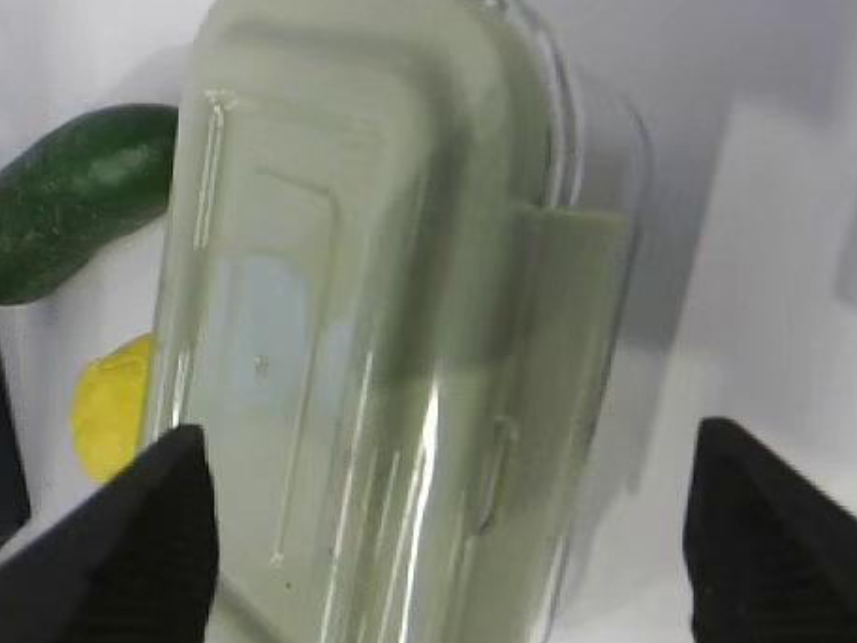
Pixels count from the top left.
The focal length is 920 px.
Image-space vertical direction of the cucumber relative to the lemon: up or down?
up
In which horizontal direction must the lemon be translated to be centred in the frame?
right
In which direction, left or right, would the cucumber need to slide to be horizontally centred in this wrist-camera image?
right
